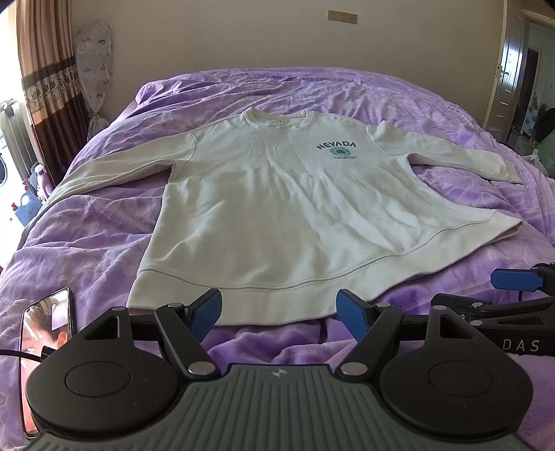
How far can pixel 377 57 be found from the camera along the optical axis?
1728mm

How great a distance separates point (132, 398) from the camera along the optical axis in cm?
4.4

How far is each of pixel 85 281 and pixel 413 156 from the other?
0.640 metres

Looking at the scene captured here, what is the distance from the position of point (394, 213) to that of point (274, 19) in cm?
195.5

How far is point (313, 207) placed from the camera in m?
0.390

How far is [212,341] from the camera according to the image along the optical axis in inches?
7.29

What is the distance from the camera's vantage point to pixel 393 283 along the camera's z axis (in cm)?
21.8

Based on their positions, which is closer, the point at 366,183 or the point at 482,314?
the point at 482,314

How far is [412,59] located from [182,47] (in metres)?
1.961

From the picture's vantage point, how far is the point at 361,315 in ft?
0.340

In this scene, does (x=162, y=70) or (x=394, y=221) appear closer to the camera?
(x=394, y=221)

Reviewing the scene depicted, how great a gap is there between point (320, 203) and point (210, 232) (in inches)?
7.21

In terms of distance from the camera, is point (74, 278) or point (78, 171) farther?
point (78, 171)

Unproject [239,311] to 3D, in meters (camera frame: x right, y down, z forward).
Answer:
(-0.033, 0.068, 0.214)

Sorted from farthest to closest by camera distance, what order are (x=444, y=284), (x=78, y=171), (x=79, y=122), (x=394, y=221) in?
(x=79, y=122) → (x=78, y=171) → (x=394, y=221) → (x=444, y=284)

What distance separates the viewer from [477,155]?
0.567m

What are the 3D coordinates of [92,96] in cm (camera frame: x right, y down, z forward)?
(-141.8, -103.3, 139.0)

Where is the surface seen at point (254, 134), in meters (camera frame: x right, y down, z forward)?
(-0.057, -0.229, 0.579)

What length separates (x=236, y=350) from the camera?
170mm

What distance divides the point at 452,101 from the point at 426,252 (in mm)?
2794

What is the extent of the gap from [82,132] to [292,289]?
1990mm

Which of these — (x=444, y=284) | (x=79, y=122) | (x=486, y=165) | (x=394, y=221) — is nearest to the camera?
(x=444, y=284)

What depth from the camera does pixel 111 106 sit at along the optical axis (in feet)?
5.379
